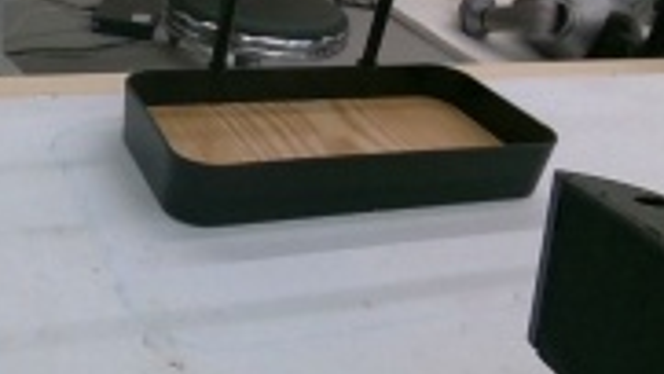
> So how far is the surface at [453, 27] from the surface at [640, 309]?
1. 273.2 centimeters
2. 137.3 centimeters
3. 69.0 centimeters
1
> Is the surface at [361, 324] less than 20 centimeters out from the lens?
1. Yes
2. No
2
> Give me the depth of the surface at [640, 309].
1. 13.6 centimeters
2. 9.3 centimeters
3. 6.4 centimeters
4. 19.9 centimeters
2
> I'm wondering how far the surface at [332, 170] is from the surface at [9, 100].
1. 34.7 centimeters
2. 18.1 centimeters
2
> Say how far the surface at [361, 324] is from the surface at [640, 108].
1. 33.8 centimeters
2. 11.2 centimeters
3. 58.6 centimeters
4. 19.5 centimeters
1
